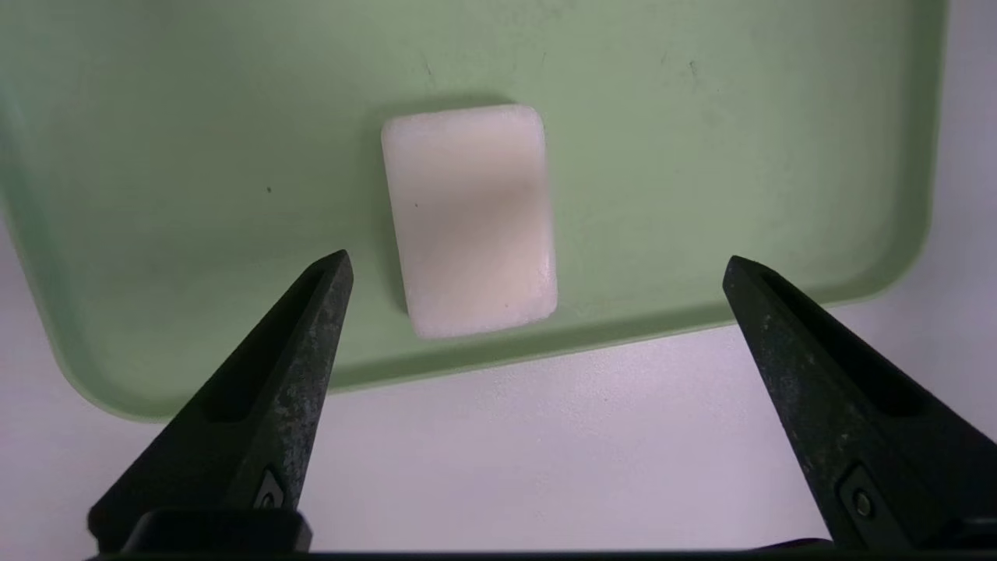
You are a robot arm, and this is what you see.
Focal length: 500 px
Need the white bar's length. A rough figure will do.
0.08 meters
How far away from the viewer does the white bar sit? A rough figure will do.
0.19 meters
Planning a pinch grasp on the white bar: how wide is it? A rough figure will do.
0.06 meters
